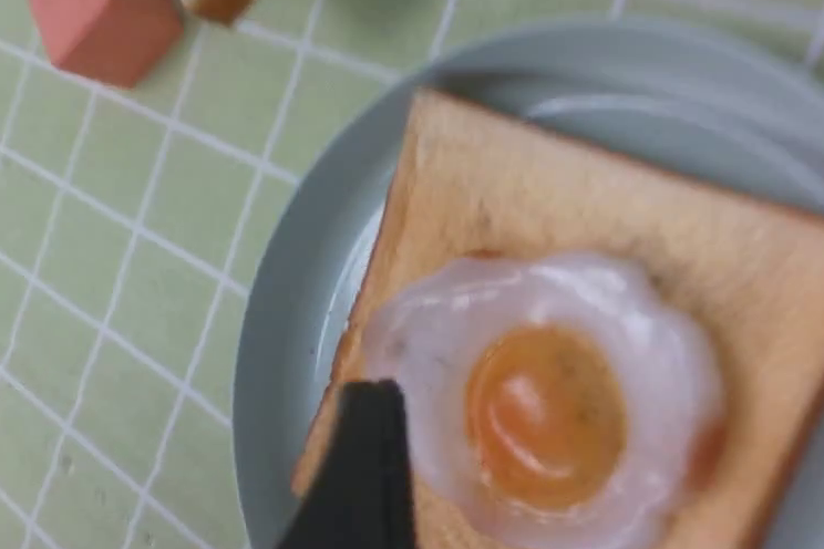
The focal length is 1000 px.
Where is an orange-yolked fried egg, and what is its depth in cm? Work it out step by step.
Position in the image: (552, 371)
Edges: (433, 276), (671, 513)
Apparent span = √((671 − 433)² + (513 − 276)²) = 336 px
Real span ≈ 7.5 cm
Depth = focal length × real span / apparent span = 1000 × 7.5 / 336 = 22.3 cm
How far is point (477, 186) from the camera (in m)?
0.247
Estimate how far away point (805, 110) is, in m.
0.206
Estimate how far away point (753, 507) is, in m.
0.203
